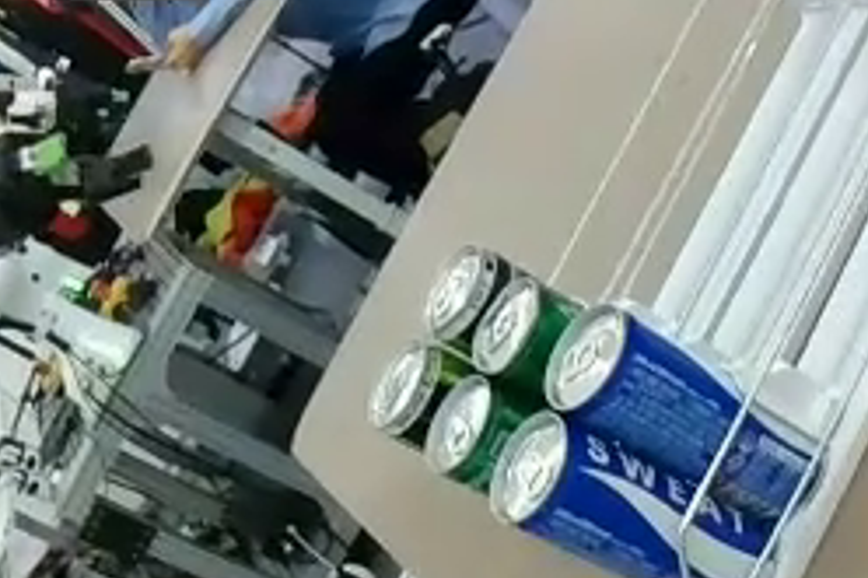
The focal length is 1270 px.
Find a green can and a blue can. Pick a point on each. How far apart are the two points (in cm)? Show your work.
Green can: at (477, 418), depth: about 60.5 cm
Blue can: at (617, 376), depth: about 53.2 cm
Difference across the image: about 6.8 cm
Depth difference = 60.5 - 53.2 = 7.3 cm
Distance = sqrt(difference across the image^2 + depth difference^2) = sqrt(6.8^2 + 7.3^2) = 10.0 cm
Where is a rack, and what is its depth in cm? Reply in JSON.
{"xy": [852, 162], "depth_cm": 69.2}
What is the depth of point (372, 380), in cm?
111.3
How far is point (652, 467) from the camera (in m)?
0.559
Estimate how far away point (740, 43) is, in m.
0.869
